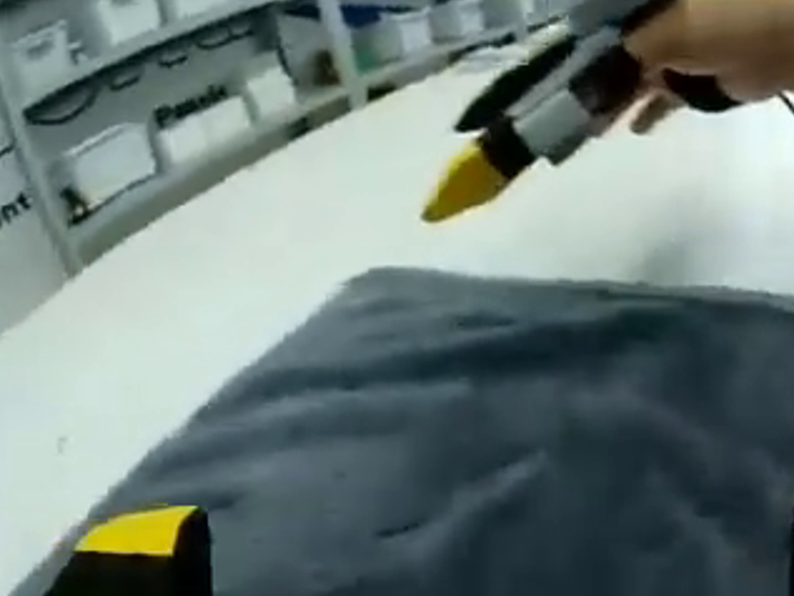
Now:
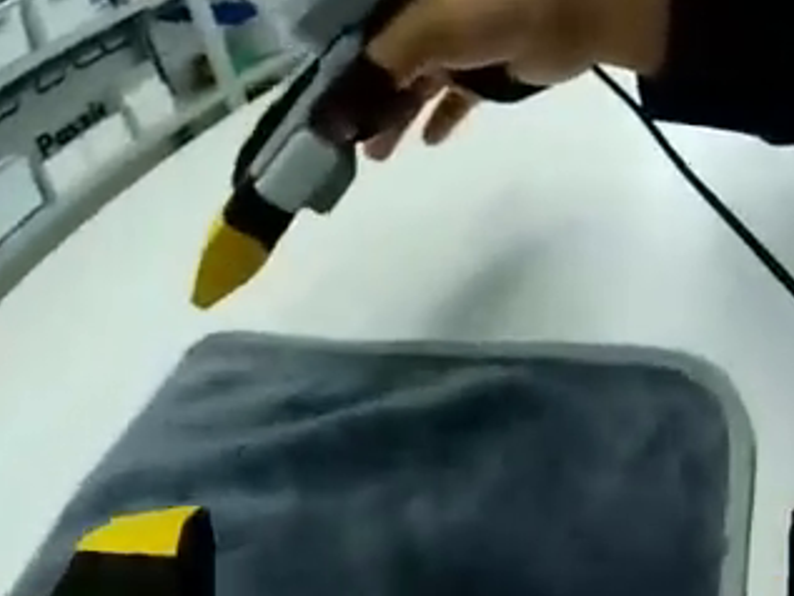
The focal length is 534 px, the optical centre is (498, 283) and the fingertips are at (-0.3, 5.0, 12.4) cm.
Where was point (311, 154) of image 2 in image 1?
[566, 111]
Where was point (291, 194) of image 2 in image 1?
[540, 140]
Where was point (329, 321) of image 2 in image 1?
[498, 261]
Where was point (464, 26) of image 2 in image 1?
[697, 40]
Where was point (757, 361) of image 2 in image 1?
out of view
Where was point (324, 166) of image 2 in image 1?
[575, 123]
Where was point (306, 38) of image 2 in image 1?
[570, 24]
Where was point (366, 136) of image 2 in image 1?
[604, 110]
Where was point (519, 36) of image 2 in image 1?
[734, 57]
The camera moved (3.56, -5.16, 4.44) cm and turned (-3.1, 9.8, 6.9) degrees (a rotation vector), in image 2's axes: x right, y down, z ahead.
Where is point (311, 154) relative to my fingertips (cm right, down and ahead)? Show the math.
Match in image 1: (566, 111)
Lens distortion: too large to triangulate
Depth by eye ≈ 19.6 cm
Right of the camera ≈ -7.3 cm
Down from the camera ≈ -5.1 cm
Offset = (right, down, depth) − fingertips = (-7.3, -5.1, 19.6) − (-0.3, 5.0, 12.4) = (-7.0, -10.1, 7.2) cm
If I closed now, would that point be between the fingertips? no
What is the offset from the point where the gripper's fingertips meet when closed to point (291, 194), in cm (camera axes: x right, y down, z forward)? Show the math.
Match in image 1: (540, 140)
Lens distortion: too large to triangulate
Depth by eye ≈ 20.1 cm
Right of the camera ≈ -8.3 cm
Down from the camera ≈ -3.6 cm
Offset = (right, down, depth) − fingertips = (-8.3, -3.6, 20.1) − (-0.3, 5.0, 12.4) = (-8.0, -8.6, 7.7) cm
If I closed now, would that point be between the fingertips? no
